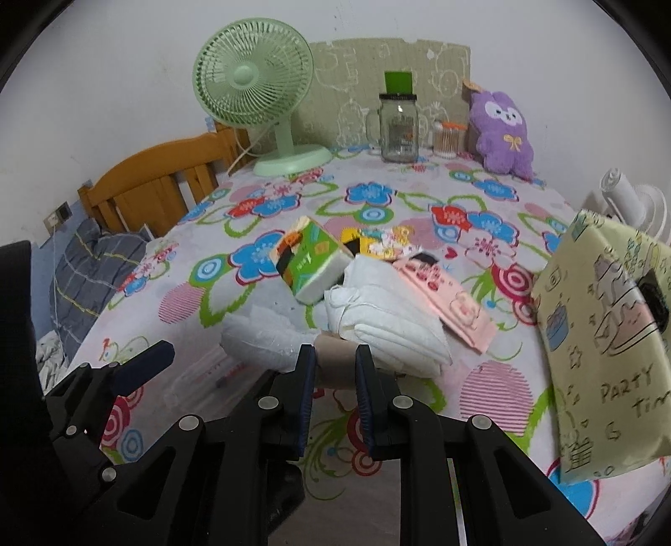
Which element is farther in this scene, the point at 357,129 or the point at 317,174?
the point at 357,129

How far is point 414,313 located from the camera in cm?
14.7

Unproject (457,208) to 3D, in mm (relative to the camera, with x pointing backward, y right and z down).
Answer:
(-300, 162, -105)

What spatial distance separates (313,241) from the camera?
7.98 inches

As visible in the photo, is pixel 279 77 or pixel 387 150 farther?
pixel 387 150

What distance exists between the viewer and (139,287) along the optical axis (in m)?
0.26

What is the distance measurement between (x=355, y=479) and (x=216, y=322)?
6.45 inches

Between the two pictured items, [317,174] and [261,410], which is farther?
[317,174]

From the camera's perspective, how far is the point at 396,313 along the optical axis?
13.9cm

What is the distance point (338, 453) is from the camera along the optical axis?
12.5cm

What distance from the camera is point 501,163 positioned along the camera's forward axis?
37.5 centimetres

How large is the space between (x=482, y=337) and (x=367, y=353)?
0.344ft

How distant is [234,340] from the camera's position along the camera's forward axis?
0.407ft

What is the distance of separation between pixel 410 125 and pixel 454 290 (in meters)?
0.36

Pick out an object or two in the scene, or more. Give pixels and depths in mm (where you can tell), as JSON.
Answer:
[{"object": "plastic-wrapped roll", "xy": [259, 339], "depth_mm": 123}, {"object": "purple plush", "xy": [502, 131], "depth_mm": 353}, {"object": "pink packet", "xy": [445, 302], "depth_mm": 169}, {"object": "glass jar", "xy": [398, 125]}, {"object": "flowered tablecloth", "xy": [369, 197], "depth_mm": 339}, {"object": "green fan", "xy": [256, 87], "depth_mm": 302}]

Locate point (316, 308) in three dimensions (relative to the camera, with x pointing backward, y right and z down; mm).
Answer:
(-206, -13, 16)

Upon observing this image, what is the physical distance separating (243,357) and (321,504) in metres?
0.09

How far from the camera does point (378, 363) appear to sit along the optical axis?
5.28 inches
